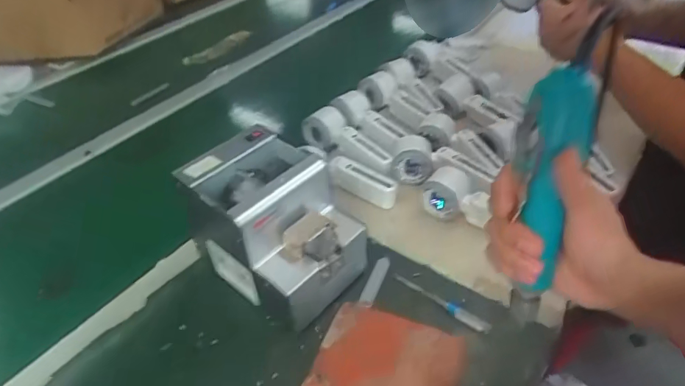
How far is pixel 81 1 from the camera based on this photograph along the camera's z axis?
100.6cm

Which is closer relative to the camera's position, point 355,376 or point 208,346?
point 355,376

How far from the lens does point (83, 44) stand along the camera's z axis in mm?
1152

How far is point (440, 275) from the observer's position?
562mm

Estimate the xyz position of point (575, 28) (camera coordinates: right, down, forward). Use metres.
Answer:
(0.373, -0.264, 0.726)

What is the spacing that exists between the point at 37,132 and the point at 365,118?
762 millimetres

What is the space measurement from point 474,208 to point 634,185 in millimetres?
253

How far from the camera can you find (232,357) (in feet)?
1.61

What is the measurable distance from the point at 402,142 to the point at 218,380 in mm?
417

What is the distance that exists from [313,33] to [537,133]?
97.6 centimetres

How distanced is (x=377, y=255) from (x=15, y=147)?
0.90 m

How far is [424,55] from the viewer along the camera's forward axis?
0.92 m

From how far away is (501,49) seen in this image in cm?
100.1

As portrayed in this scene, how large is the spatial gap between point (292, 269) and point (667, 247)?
500 mm

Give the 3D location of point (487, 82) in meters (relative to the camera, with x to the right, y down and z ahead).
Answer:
(0.256, -0.195, 0.798)

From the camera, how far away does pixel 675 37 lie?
824mm

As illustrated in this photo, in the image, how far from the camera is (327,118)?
733 mm

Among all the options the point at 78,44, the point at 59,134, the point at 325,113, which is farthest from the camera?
the point at 78,44

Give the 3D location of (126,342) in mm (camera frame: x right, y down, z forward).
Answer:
(-237, 164, 496)

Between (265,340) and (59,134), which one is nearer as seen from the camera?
(265,340)

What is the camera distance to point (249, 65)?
3.730 feet

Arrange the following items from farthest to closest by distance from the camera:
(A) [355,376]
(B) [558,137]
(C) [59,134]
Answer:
(C) [59,134]
(A) [355,376]
(B) [558,137]

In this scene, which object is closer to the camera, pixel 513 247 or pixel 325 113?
pixel 513 247
